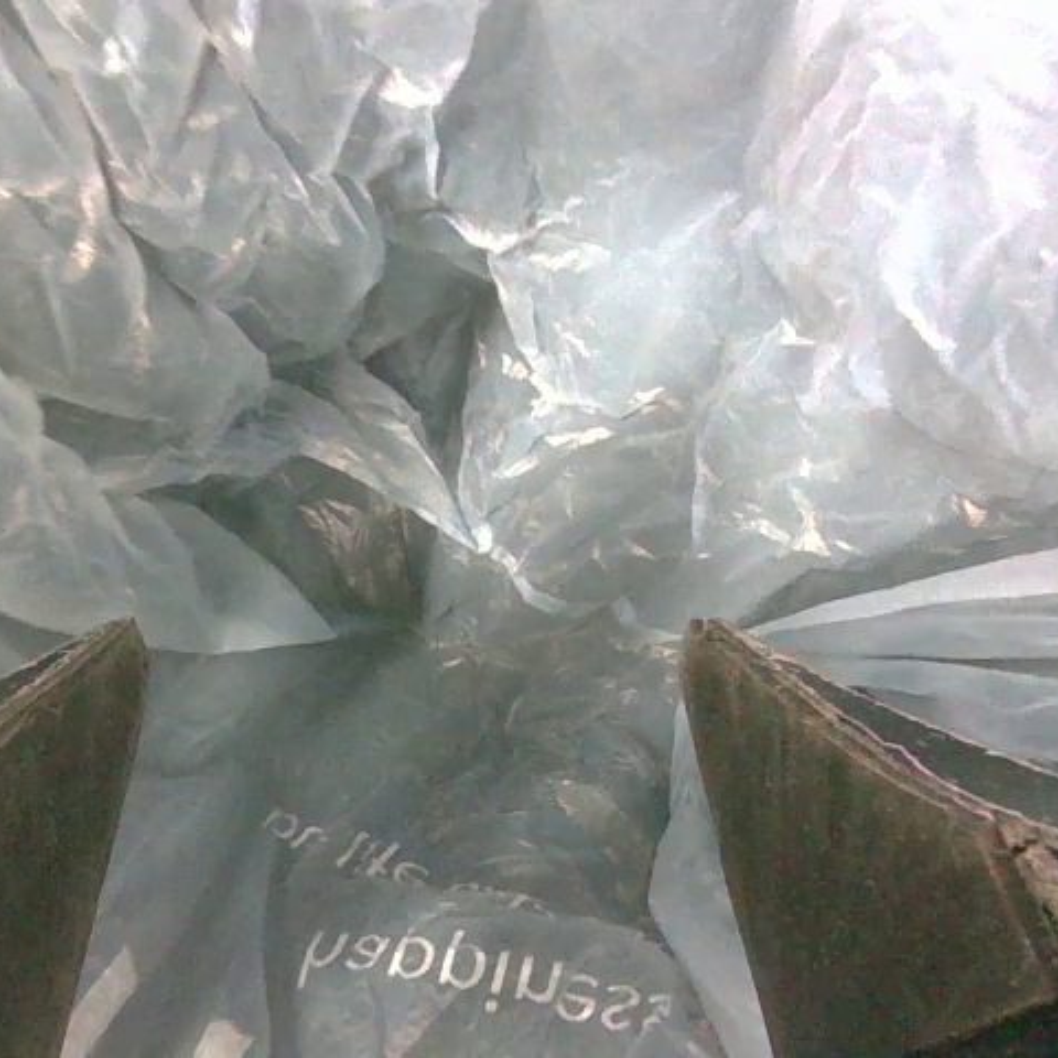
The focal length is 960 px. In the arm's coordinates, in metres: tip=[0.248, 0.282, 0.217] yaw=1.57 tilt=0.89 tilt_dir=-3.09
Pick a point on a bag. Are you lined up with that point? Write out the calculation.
Bag: pixel (150, 267)
Where the gripper would land if it went straight down: (445, 589)
Error right in the image ~ -0.038 m
Error up in the image ~ 0.057 m
Image right, in the arm's axes = (cos(yaw), sin(yaw)) = (cos(1.57), sin(1.57)) = (0.001, 1.000)
Image up, in the arm's axes = (-sin(yaw), cos(yaw)) = (-1.000, 0.001)
Move = error right * image right + error up * image up = -0.038 * (0.001, 1.000) + 0.057 * (-1.000, 0.001) = (-0.057, -0.038) m
Goal = tip + move = (0.248, 0.282) + (-0.057, -0.038) = (0.191, 0.244) m
Distance to move = sqrt((-0.057)**2 + (-0.038)**2) = 0.069 m
Lined up (within 0.02 m)? 0.069 >= 0.02, so no
